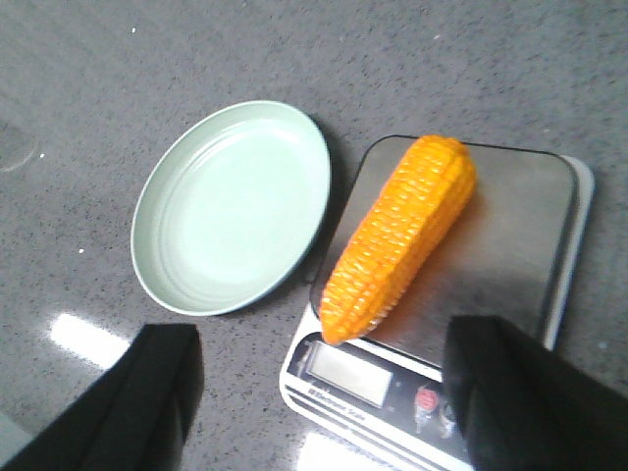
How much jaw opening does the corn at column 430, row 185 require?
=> 4 centimeters.
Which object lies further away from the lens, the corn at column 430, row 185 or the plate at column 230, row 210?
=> The plate.
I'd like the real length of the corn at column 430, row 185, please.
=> 14 centimeters.
